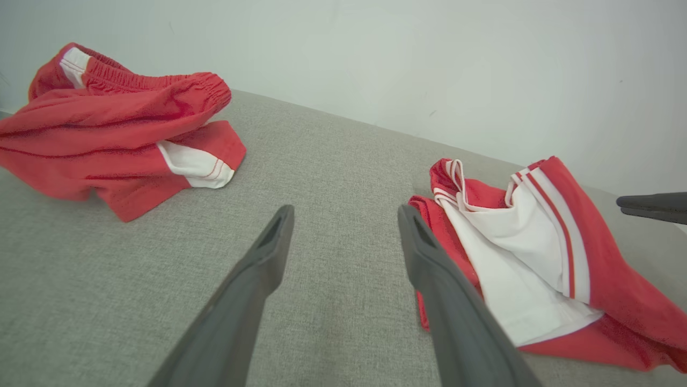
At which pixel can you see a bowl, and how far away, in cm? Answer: can't see any bowl
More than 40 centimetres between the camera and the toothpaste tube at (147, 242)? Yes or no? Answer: not found
what depth is point (79, 285) at
Give it in cm. Digits only. Answer: 14.2
Find any garment. Give the pixel, then the depth in cm. Answer: (536, 231), 20.1 centimetres
Please tell me the depth of the shorts at (108, 123) as seen from the camera. Give it in cm. Digits only. Answer: 18.0
